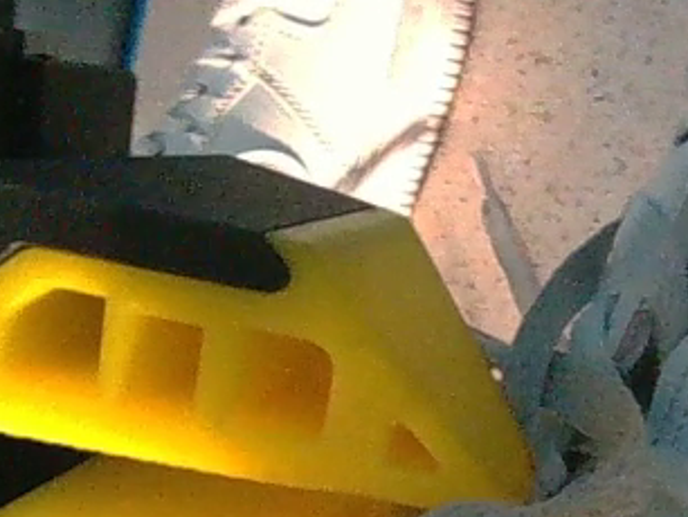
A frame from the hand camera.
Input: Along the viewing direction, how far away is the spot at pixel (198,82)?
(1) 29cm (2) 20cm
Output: (1)
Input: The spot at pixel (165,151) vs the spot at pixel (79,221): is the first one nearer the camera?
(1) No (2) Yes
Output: (1)
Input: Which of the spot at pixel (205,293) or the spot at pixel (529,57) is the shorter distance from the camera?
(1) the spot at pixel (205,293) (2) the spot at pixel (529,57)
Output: (1)
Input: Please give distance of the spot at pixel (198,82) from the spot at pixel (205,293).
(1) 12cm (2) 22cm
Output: (2)
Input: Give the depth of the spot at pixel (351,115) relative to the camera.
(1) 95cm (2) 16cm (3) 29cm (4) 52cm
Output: (3)
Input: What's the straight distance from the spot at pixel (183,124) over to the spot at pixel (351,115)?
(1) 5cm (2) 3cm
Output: (1)
